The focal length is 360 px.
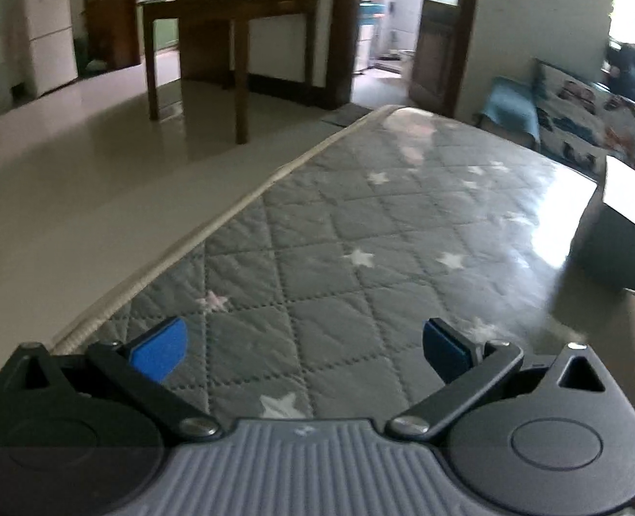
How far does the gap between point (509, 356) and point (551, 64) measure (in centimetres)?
203.5

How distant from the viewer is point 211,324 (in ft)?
0.732

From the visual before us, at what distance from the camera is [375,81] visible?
292.4 centimetres

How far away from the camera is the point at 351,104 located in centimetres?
238.4

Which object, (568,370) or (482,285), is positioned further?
(482,285)

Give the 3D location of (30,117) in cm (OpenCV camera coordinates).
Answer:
(-233.4, -109.9, 208.2)

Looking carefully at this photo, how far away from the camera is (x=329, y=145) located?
0.415 metres

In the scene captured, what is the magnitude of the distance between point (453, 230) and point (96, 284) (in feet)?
3.812

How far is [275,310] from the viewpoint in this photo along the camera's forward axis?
0.236 m

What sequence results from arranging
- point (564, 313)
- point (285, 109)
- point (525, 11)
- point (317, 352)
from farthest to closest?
point (285, 109) → point (525, 11) → point (564, 313) → point (317, 352)

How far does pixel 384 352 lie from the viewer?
8.57 inches

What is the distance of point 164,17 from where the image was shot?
1448 mm

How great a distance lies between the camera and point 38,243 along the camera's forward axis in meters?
1.162

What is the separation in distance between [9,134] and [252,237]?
290.9 centimetres

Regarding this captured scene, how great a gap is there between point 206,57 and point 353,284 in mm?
2793

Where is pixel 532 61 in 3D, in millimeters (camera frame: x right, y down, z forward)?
(1148, -1000, 1445)

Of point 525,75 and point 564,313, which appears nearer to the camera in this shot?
point 564,313

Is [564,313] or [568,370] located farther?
[564,313]

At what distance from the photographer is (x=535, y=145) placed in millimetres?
1025

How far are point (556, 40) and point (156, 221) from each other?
2.118 m

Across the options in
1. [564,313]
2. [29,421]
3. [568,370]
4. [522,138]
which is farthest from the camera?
[522,138]

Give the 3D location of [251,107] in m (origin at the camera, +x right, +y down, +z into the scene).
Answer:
(-0.430, -0.984, 2.207)

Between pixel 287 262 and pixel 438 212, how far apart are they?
0.521 feet
